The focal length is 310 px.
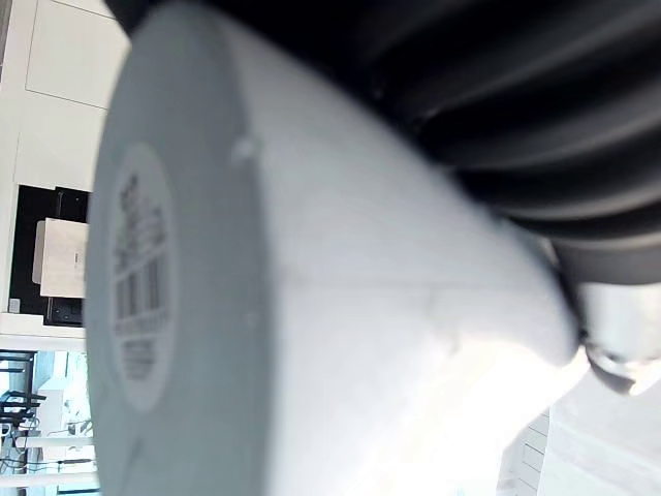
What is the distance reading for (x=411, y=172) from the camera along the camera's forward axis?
0.059 metres

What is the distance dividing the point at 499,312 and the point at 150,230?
0.076 metres

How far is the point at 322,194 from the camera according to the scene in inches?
2.03

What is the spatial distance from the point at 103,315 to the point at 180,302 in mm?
41

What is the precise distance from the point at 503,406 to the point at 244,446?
0.059 metres

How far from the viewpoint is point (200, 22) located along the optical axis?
0.053 metres

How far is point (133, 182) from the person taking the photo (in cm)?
7.1

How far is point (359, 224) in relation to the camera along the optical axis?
0.053 m

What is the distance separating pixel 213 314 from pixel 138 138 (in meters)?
0.045

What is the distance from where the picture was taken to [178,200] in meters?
0.060

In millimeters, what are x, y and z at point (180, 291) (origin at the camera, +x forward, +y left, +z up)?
(61, 32, -7)

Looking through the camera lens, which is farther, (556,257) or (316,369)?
(556,257)

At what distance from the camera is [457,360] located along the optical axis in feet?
0.200

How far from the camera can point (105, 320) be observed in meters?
0.084

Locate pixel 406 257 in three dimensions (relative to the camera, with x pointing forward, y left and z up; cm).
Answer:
(5.6, -1.2, 0.0)

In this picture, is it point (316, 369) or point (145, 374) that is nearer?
point (316, 369)

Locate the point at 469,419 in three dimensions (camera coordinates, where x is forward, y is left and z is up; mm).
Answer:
(69, -28, -36)

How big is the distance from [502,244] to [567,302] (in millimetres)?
27

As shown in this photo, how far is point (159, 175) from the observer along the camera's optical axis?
0.210 ft

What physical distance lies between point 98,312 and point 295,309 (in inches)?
2.90
